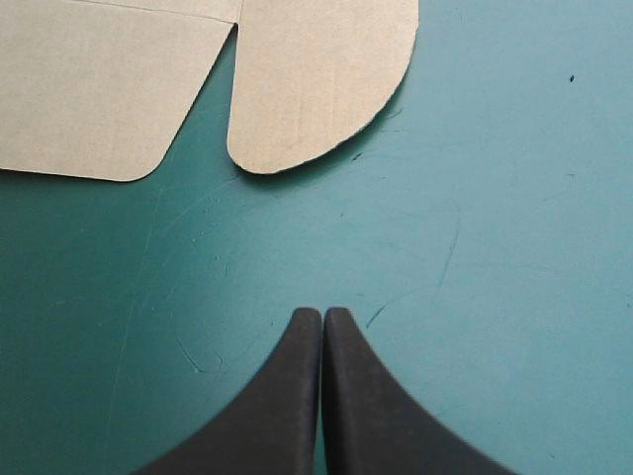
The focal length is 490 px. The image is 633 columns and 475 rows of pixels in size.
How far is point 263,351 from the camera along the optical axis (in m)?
0.207

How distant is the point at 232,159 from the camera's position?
233 mm

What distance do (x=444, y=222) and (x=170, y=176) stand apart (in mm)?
130

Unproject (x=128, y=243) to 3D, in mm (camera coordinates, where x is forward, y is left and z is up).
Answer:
(223, 85, -13)

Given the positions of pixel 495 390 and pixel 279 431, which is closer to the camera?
pixel 279 431

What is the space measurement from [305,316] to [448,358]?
0.376 ft

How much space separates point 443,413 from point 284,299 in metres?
0.079

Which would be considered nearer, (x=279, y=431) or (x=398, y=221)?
(x=279, y=431)

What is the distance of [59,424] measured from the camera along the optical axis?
198mm

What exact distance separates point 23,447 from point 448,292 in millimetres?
184

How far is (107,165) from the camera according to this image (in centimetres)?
23.7

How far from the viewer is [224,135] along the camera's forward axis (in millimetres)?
242

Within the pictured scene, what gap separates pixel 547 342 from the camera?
204 mm

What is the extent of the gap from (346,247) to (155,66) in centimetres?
13.7

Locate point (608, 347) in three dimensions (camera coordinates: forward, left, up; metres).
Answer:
(0.203, -0.121, -0.055)

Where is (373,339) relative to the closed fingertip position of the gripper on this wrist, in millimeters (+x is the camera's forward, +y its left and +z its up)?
(84, -23, -21)

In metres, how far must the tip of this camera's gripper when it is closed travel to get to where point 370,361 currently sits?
0.032

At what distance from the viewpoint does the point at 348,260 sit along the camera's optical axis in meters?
0.217

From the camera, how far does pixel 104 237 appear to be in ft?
0.735

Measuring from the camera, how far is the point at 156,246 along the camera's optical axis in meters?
0.222

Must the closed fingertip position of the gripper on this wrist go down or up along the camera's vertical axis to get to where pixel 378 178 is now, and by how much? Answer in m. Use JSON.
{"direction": "up", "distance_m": 0.049}

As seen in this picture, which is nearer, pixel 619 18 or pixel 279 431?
pixel 279 431

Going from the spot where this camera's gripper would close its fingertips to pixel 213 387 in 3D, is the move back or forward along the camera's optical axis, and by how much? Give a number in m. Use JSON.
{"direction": "forward", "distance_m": 0.080}

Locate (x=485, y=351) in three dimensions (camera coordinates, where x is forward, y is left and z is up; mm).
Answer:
(204, -70, -57)

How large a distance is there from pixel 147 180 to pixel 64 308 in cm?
6.7
